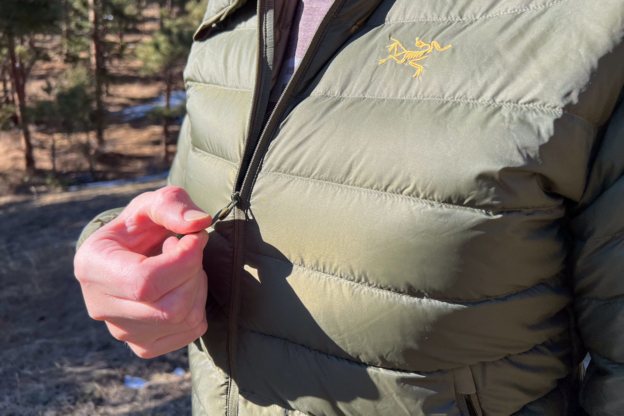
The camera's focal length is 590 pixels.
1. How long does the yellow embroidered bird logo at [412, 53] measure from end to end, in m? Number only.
0.056
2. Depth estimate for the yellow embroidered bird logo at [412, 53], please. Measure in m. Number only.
0.458
